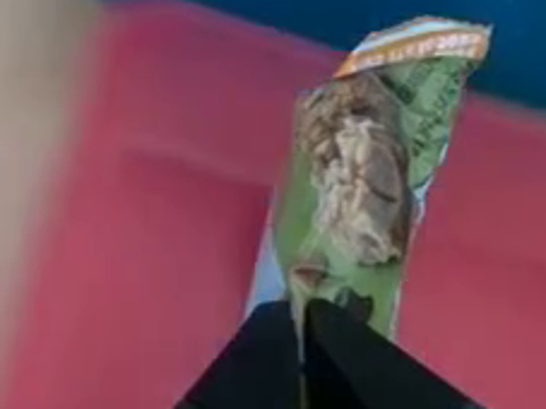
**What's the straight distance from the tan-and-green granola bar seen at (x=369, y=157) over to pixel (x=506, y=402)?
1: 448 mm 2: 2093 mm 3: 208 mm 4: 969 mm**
3

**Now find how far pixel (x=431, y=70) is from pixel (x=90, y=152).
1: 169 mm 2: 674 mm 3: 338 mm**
1

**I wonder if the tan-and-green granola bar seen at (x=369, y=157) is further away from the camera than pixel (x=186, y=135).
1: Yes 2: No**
2

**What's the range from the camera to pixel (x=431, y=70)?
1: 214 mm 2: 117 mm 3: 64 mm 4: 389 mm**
2

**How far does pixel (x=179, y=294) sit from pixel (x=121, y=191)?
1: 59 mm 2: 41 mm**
2

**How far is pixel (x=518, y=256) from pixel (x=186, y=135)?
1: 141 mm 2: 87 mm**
1

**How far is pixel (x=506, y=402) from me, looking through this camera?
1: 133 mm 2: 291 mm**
2

